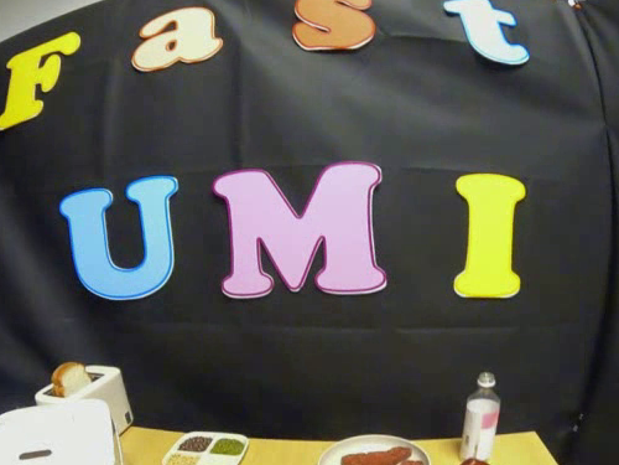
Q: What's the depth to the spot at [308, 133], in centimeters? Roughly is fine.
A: about 86 cm
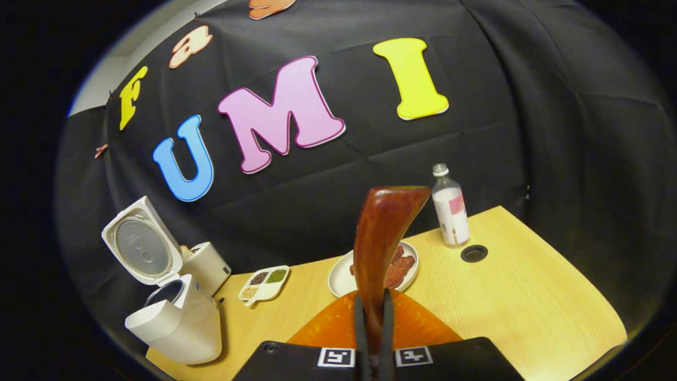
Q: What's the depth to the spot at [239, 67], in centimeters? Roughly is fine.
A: about 55 cm
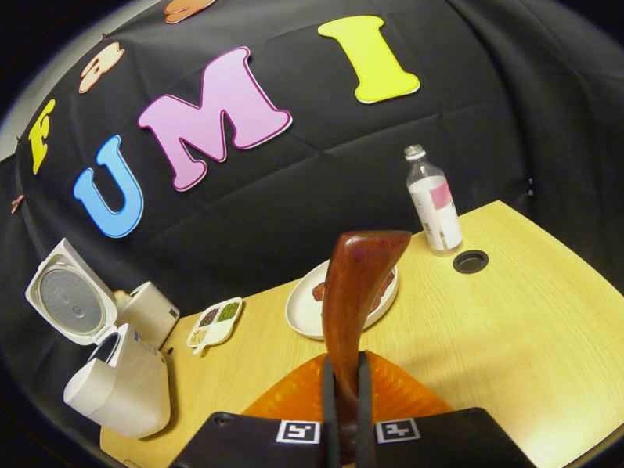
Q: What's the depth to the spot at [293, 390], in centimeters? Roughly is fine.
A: about 9 cm
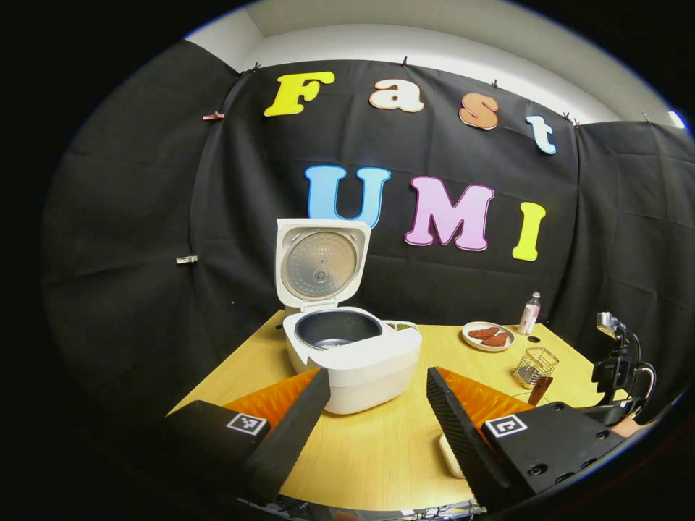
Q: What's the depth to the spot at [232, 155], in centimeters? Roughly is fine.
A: about 84 cm
